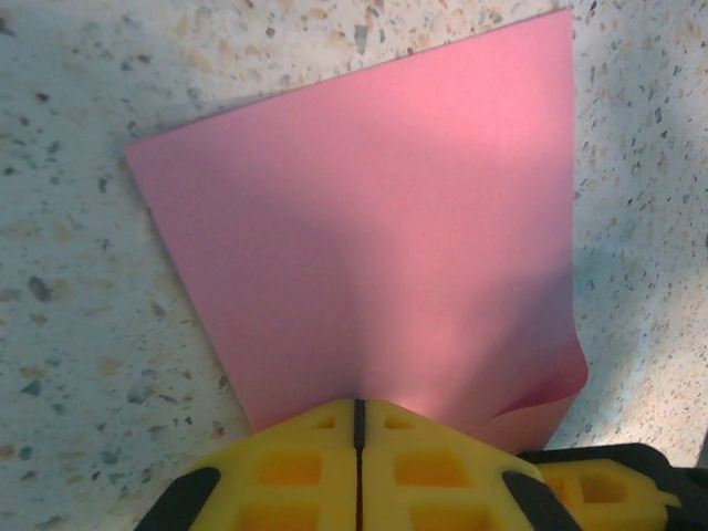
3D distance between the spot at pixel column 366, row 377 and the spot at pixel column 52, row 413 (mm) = 56
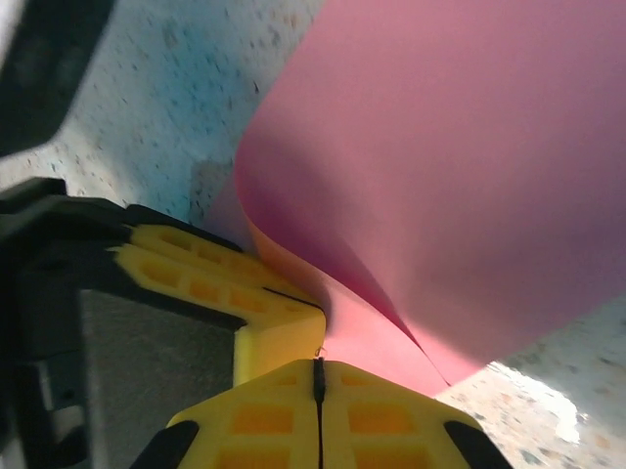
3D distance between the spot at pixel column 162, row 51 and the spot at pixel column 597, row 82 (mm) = 131
